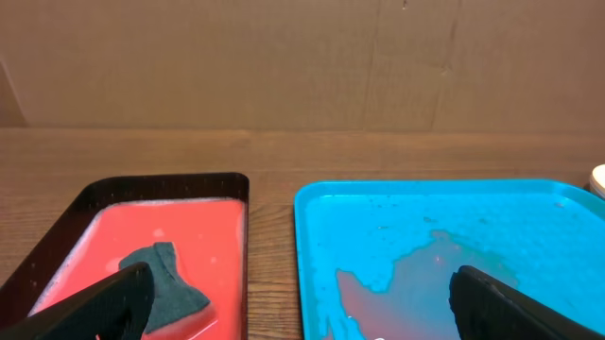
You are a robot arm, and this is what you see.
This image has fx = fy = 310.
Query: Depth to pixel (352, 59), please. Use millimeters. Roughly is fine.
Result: 571
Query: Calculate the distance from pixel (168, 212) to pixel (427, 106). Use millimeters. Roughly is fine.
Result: 515
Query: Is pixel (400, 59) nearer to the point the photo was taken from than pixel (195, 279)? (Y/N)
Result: N.
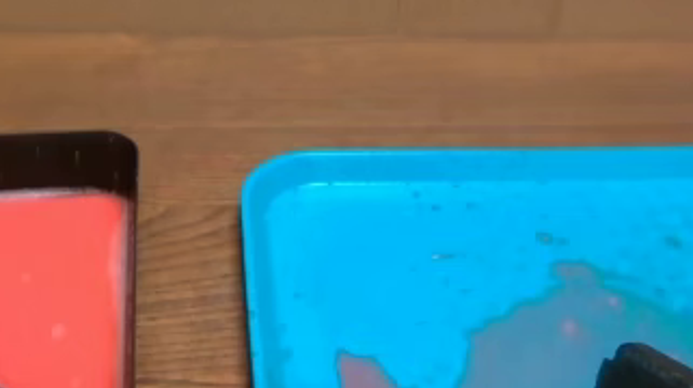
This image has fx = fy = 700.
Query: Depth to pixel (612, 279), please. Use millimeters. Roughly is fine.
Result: 379
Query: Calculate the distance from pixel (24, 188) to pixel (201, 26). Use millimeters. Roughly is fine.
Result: 279
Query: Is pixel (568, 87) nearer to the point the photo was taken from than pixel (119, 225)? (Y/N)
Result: N.
